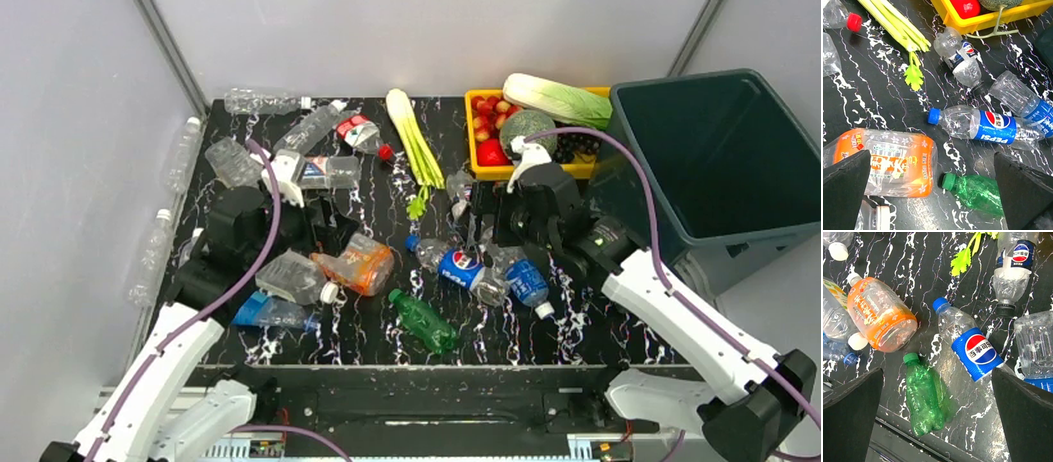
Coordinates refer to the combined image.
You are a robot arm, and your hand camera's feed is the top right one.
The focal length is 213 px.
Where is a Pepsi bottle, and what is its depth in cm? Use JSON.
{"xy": [992, 126], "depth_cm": 40.2}
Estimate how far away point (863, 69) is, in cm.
42.3
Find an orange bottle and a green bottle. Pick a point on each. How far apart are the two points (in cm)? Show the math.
Orange bottle: at (884, 161), depth: about 30.5 cm
Green bottle: at (976, 192), depth: about 36.1 cm
Gap in the image plane: about 15.7 cm
Depth gap = 36.1 - 30.5 = 5.6 cm
Total distance = sqrt(gap in the image plane^2 + depth gap^2) = sqrt(15.7^2 + 5.6^2) = 16.7 cm
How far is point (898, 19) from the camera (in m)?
0.458
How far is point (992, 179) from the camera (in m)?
0.387
